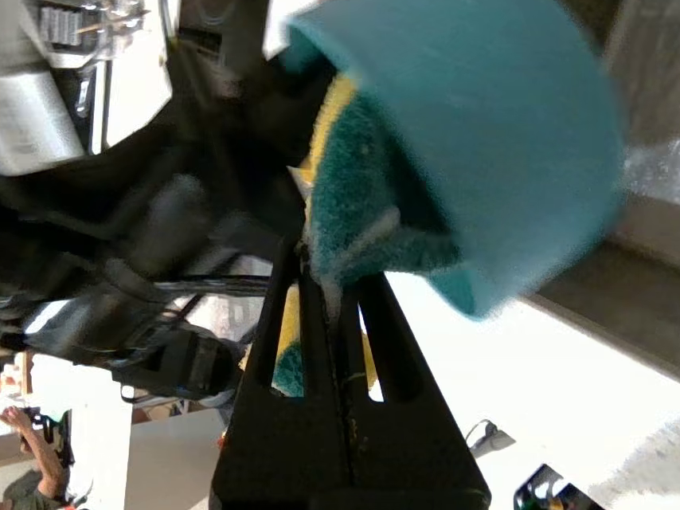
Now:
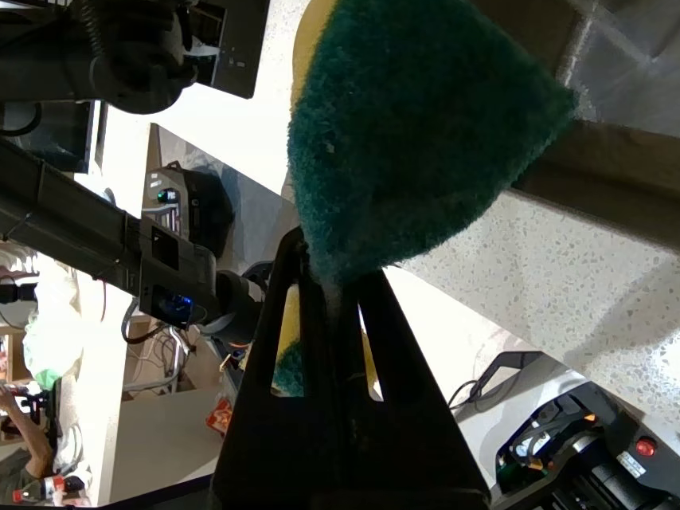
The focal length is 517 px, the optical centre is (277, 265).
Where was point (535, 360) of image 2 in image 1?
hidden
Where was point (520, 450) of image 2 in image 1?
[539, 491]
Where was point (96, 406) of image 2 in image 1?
[106, 438]
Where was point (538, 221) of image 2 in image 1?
[552, 333]
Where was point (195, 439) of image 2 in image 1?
[207, 462]
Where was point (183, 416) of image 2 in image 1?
[195, 438]
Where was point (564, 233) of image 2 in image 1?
[581, 351]
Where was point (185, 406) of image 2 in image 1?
[197, 428]
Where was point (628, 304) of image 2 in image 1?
[655, 442]
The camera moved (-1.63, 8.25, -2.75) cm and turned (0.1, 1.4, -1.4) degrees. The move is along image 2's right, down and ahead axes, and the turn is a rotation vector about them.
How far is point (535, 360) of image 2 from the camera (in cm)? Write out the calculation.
Match in image 1: hidden, so can't triangulate
Depth by eye ≈ 103.1 cm
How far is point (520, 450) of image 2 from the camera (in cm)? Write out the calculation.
Match in image 1: (539, 491)
Lens distortion: small
With the camera's turn undone = (539, 491) rotated by (-0.1, -1.4, 1.4) degrees = (518, 496)
Parallax in y = 496 - 450 = 46 px
Pixels from centre = 496 - 265 = 231 px
Depth = (focal length × move down - pixels from centre × move ahead) / parallax = (517 × 8.25 - 231 × (-2.75)) / 46 = (4265.25 - (-635.25)) / 46 = 4900.5 / 46 = 106.5 cm
